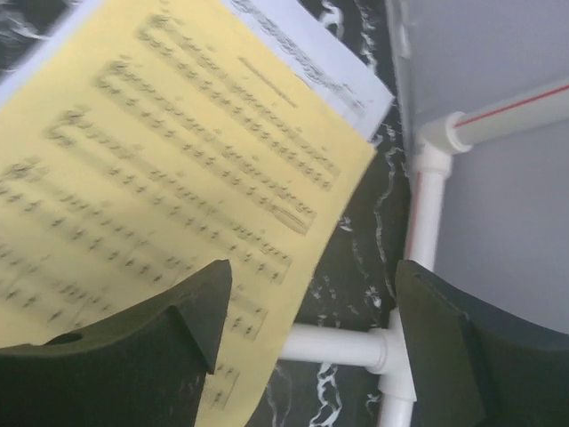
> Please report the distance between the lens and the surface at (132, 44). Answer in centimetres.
25.5 cm.
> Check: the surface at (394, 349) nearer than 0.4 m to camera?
Yes.
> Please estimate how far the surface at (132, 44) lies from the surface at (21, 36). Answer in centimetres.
5.8 cm.
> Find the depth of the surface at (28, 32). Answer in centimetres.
23.6 cm.
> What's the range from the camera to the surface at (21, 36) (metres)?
0.235 m.
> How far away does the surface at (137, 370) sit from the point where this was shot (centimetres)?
8.6 cm.
